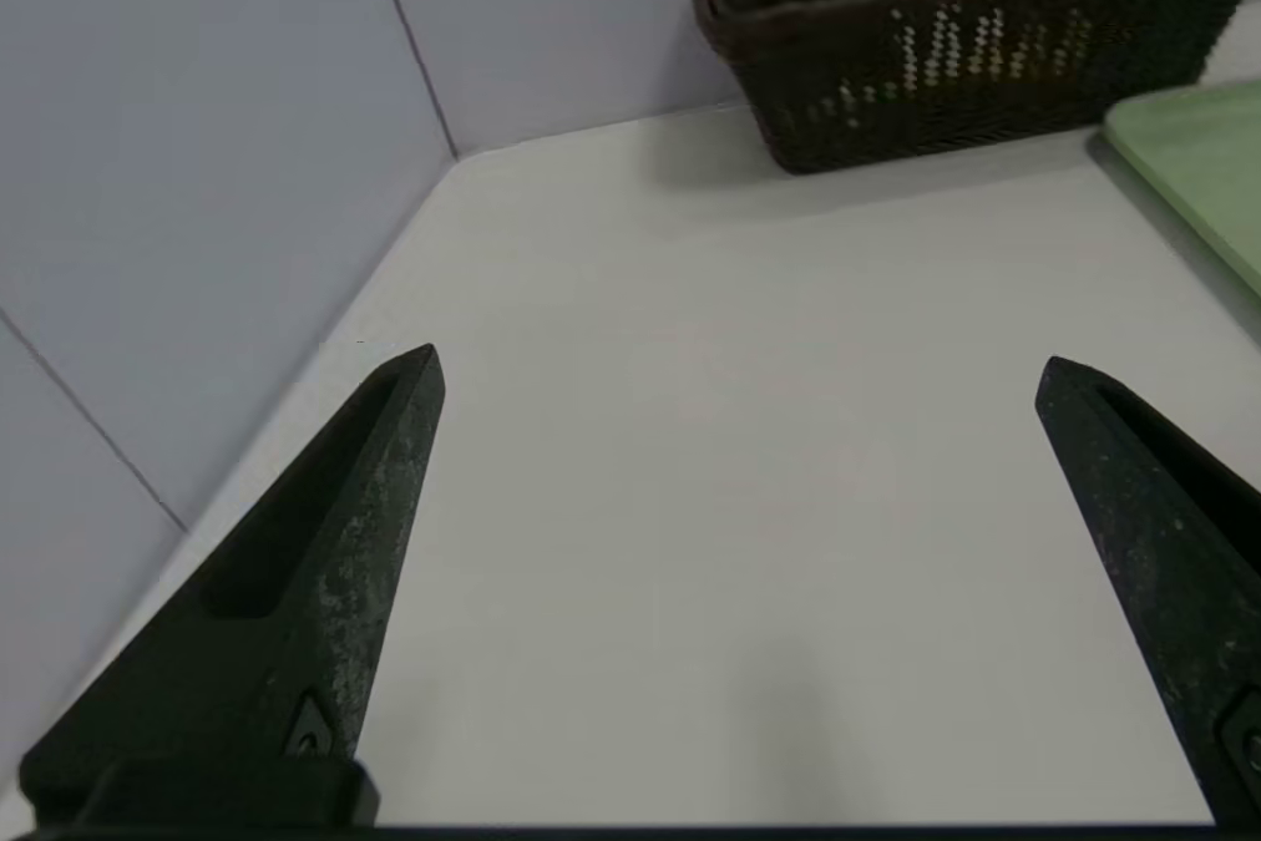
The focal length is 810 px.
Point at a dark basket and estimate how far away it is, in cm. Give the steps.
Position in the image: (962, 60)
Edges: (724, 58), (1206, 58)
Span in the image = 1206 - 724 = 482 px
True span: about 25.3 cm
Depth = focal length * true span / span in the image = 810 * 25.3 / 482 = 42.5 cm
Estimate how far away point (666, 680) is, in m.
0.22
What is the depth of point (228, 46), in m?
0.38
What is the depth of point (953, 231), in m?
0.38
